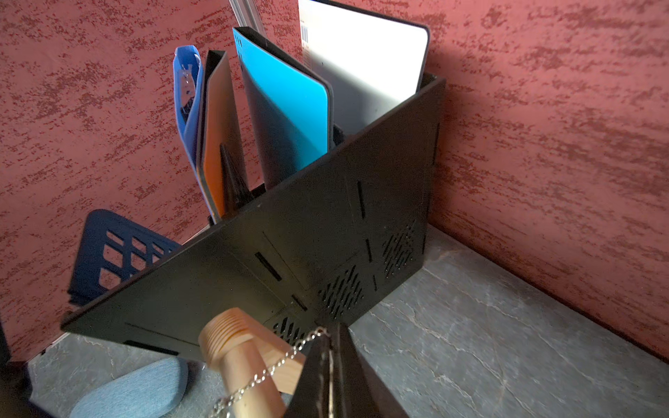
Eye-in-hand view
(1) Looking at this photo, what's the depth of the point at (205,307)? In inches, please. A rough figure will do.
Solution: 6 inches
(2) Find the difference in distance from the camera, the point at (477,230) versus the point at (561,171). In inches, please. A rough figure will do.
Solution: 5 inches
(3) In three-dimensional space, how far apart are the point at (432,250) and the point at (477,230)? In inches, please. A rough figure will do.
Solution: 3 inches
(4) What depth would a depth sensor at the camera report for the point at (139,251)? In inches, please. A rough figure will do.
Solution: 7 inches
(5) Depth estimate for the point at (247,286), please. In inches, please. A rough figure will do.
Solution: 6 inches
